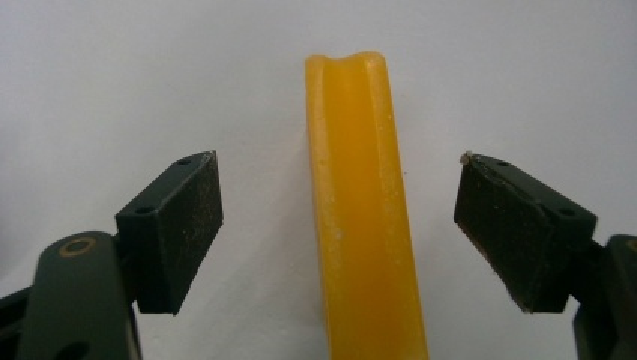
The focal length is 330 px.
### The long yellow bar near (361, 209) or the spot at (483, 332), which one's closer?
long yellow bar near (361, 209)

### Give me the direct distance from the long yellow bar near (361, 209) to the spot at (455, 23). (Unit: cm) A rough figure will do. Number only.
15

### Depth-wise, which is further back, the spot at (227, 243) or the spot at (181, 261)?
spot at (227, 243)

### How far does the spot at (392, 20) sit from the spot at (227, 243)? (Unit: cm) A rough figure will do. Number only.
16

